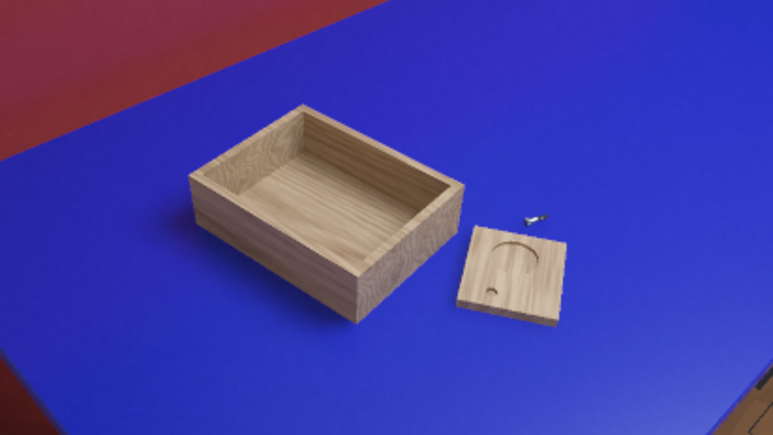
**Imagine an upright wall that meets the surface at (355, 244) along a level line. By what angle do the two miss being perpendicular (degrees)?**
~0 deg

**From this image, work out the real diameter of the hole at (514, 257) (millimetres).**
~44 mm

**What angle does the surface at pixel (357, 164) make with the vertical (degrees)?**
~0 deg

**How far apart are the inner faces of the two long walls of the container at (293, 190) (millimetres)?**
~137 mm

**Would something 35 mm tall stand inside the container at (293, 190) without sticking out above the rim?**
yes

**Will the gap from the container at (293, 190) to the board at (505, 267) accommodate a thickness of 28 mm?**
no

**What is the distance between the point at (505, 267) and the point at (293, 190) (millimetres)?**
~224 mm

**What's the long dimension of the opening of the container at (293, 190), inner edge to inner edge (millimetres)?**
~182 mm

